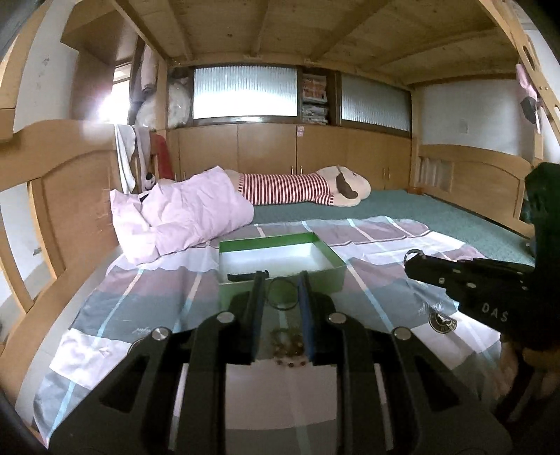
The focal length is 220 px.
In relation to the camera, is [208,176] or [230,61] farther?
[230,61]

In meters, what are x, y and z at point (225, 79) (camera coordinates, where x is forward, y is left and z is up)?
(1.172, 0.364, 0.945)

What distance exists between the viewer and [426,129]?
4.499 feet

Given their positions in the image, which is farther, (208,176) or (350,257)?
(208,176)

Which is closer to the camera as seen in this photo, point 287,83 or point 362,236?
point 362,236

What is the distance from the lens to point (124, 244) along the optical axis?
529 mm

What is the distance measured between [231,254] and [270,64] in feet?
4.28

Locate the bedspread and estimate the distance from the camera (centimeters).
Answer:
[147,298], 41.8 centimeters

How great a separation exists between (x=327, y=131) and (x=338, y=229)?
0.85m

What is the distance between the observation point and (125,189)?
2.159 feet

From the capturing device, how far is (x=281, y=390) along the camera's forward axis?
9.62 inches

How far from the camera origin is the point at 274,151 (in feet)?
4.40

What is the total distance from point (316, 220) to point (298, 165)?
2.058 ft

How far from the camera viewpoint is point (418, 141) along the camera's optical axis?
1.47 meters

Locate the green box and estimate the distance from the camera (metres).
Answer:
[315, 276], 0.432 metres

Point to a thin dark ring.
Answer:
(282, 293)

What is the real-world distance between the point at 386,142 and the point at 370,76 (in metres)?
0.55

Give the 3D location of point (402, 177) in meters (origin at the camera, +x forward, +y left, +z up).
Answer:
(1.612, -1.049, 0.386)

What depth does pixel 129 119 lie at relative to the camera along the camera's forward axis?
1069mm

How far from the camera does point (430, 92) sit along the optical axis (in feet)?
3.93
